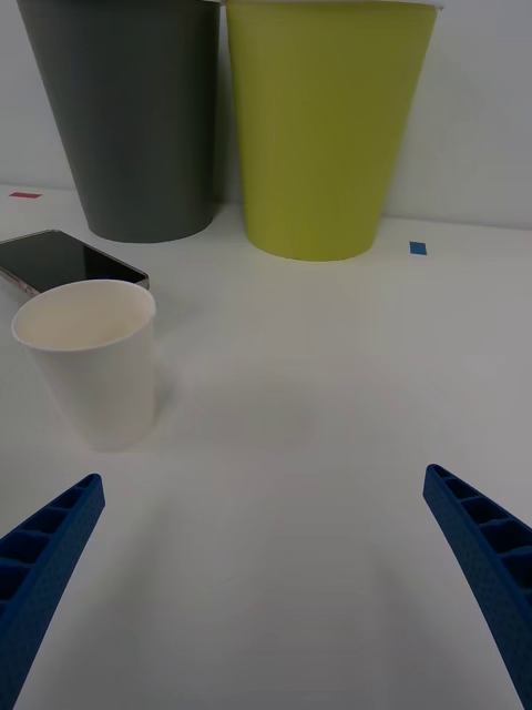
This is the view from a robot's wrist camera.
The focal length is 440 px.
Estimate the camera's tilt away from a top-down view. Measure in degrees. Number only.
53

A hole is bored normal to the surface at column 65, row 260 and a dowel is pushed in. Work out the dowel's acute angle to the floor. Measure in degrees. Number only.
90

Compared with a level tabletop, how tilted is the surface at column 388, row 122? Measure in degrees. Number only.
83

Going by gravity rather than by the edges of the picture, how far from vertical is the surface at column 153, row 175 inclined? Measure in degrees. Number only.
5

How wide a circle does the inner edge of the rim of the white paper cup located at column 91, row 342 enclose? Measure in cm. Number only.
6.7

